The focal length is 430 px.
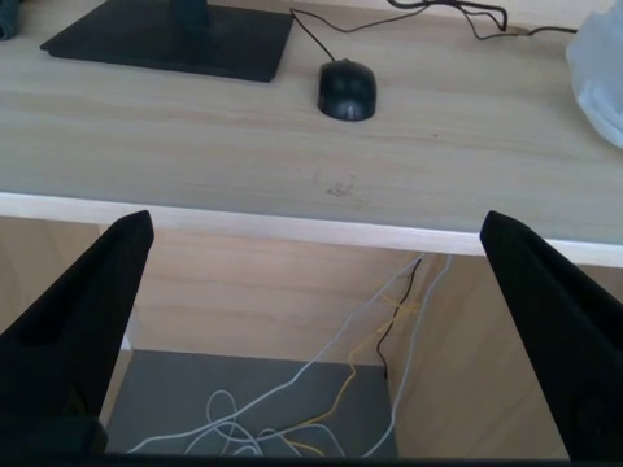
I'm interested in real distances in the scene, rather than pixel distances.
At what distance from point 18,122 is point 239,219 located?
19.7 centimetres

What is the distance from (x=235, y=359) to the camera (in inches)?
46.28

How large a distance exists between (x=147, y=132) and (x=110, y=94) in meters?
0.075

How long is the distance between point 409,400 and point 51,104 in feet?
3.148

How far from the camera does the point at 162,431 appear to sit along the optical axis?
104.5cm

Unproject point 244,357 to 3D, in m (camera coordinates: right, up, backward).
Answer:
(-0.190, -0.352, -1.185)

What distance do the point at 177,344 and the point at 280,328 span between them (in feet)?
1.009

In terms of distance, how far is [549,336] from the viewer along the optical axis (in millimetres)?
99

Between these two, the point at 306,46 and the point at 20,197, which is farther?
the point at 306,46

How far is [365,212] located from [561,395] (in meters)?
0.187

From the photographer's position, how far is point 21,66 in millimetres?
374

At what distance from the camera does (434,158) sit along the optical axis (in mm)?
335

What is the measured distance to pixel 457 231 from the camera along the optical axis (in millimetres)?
270

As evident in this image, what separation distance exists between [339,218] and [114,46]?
0.311 metres

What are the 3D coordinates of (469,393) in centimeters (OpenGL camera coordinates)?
(27.6, -28.3, -75.6)

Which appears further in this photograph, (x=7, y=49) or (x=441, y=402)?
(x=441, y=402)

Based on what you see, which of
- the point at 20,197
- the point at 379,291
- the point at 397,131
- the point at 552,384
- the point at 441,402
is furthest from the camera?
the point at 379,291

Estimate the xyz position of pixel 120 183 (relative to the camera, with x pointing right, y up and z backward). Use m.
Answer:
(-0.123, 0.032, -0.266)

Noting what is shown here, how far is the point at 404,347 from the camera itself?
3.509ft

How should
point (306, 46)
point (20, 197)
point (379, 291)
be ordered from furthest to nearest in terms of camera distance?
point (379, 291) → point (306, 46) → point (20, 197)

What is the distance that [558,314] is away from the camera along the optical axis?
97 millimetres

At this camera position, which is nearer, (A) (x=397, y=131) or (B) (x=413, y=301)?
(A) (x=397, y=131)

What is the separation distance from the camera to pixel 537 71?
0.506m
